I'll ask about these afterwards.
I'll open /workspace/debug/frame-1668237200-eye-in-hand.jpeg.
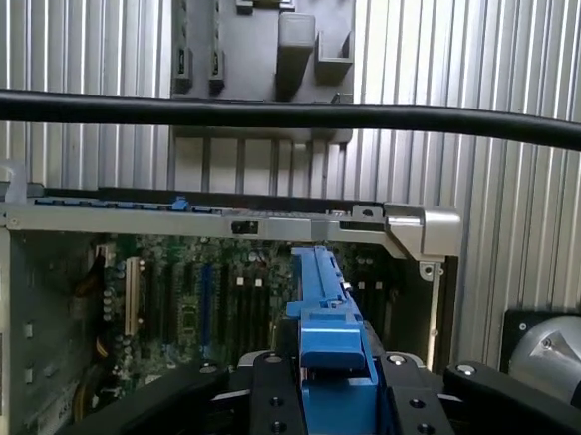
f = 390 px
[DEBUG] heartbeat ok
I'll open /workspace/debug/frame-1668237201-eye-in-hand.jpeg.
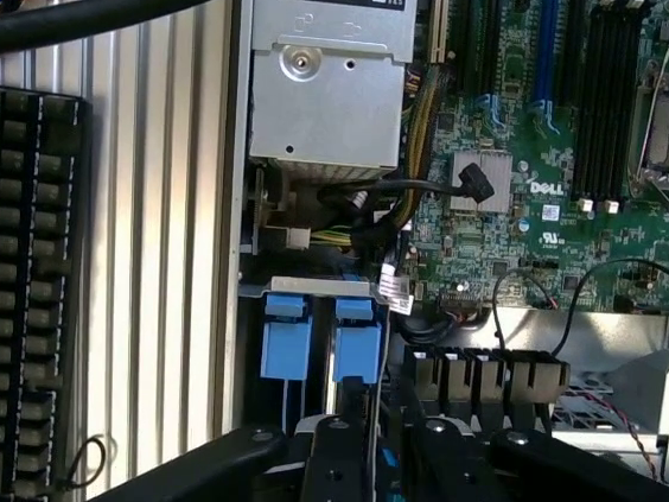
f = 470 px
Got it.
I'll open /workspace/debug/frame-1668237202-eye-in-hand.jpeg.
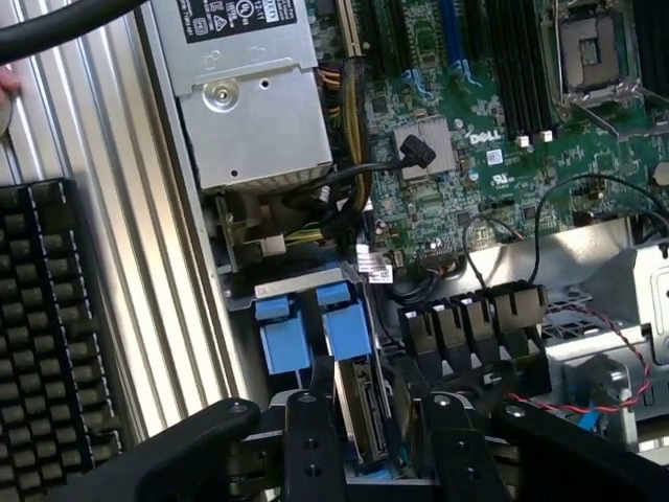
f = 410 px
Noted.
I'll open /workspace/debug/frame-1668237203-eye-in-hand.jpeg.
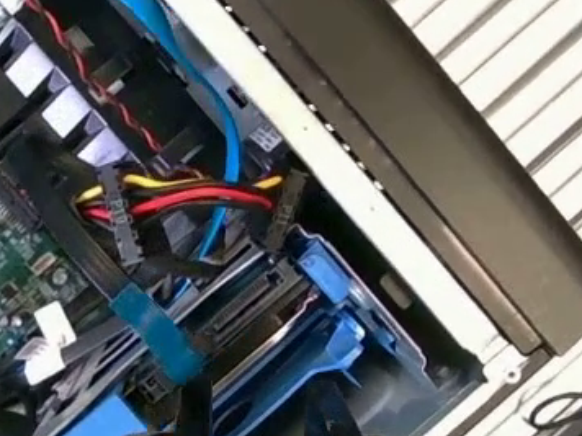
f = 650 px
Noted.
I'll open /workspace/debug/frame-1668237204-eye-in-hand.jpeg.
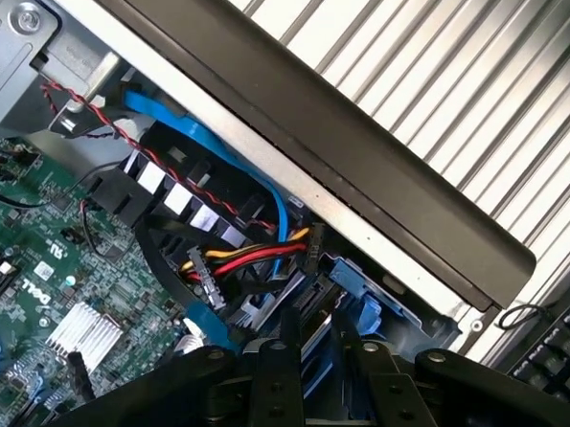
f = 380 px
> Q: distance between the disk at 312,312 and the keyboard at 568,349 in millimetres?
They're about 261 mm apart.
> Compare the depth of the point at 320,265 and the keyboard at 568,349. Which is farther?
The keyboard at 568,349 is farther.
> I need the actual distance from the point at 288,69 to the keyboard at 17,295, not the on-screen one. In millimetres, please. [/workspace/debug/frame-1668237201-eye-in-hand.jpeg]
Looks like 267 mm.
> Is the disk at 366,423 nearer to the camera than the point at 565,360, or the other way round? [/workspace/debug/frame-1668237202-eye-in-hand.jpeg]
The disk at 366,423.
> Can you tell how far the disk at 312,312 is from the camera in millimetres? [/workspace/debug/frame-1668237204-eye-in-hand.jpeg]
It's 181 mm away.
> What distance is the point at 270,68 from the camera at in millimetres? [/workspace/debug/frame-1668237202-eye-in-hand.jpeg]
The camera is 185 mm from the point at 270,68.
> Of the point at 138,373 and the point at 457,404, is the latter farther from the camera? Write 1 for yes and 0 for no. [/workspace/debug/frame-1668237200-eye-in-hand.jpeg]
0
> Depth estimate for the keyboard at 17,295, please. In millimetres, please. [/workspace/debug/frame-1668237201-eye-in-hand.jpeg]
It's 329 mm away.
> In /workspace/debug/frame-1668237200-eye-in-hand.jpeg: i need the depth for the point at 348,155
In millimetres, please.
The depth is 468 mm.
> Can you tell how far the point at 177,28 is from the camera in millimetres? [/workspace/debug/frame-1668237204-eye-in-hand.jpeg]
Somewhere near 156 mm.
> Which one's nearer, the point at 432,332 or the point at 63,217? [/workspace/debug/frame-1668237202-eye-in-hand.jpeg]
The point at 432,332 is nearer the lens.
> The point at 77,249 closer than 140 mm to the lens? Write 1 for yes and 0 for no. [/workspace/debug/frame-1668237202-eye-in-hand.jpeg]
0
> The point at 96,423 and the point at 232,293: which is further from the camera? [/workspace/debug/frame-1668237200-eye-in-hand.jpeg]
That would be the point at 232,293.
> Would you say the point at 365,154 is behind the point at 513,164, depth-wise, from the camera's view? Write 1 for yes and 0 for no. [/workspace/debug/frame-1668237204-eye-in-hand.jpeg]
0
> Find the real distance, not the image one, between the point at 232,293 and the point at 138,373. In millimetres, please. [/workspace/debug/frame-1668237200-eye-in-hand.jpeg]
Around 146 mm, point to point.
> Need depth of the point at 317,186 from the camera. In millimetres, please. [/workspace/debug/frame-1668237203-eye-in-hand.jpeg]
Looks like 185 mm.
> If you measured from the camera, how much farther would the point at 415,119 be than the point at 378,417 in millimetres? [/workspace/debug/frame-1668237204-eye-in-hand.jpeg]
The point at 415,119 is 259 mm farther back.
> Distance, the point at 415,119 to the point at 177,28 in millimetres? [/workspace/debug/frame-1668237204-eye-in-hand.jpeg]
Roughly 240 mm in a straight line.
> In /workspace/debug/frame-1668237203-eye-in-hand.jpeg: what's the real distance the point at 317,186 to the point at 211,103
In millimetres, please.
Approximately 67 mm.
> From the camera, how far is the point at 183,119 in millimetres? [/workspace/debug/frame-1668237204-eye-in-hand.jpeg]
Depth: 166 mm.
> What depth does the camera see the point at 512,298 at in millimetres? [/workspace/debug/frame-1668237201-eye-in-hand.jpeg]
360 mm from the camera.
